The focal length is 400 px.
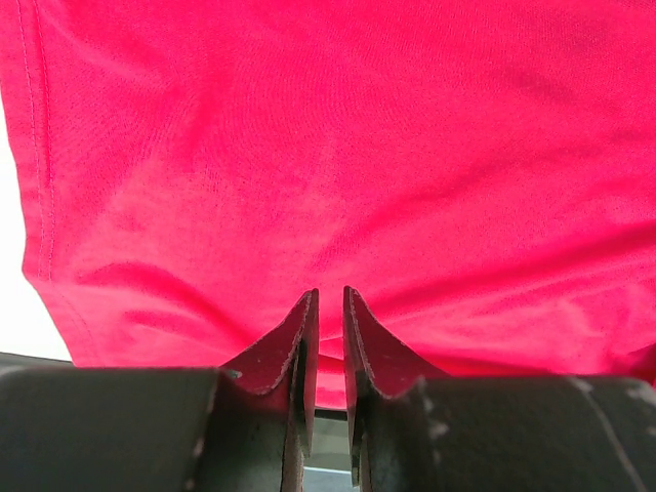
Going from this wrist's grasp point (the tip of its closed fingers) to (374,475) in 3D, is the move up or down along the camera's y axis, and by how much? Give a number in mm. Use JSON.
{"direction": "down", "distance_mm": 19}

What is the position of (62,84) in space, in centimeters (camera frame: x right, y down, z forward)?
(-11.4, -6.8, 16.6)

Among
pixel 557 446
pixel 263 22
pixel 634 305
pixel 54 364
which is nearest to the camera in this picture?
pixel 557 446

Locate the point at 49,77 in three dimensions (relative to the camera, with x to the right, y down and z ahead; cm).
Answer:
(-11.8, -7.1, 16.5)

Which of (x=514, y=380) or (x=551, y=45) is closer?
(x=514, y=380)

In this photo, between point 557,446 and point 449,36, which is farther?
point 449,36

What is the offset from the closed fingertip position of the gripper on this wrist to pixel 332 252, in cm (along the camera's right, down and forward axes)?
(0.1, -1.6, 7.6)

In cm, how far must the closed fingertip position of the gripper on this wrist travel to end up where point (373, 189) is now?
7.0

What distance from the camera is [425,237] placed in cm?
21.4

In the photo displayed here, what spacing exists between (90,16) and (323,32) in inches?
3.41

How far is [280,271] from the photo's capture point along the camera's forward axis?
0.24 m

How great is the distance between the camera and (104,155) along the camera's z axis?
18.7 centimetres

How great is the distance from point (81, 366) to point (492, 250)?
0.32 metres

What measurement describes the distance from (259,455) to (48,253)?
0.23m

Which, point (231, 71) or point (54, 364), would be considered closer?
point (231, 71)

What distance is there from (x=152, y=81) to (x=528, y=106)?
0.16 metres

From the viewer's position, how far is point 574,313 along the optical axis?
0.827 feet

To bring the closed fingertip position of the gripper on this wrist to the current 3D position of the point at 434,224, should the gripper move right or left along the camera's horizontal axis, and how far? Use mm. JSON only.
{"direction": "right", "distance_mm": 54}

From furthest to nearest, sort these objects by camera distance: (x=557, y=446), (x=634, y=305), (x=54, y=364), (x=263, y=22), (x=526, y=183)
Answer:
(x=54, y=364) → (x=634, y=305) → (x=526, y=183) → (x=263, y=22) → (x=557, y=446)

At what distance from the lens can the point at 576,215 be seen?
0.20 metres

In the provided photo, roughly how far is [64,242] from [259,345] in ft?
0.62

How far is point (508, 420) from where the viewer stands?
1.23 inches

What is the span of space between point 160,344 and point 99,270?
83mm

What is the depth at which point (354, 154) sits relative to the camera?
0.18m

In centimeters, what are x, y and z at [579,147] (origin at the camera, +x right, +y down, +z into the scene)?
(10.9, -4.4, 17.6)

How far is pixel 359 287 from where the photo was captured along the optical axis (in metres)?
0.24

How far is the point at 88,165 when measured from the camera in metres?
0.19
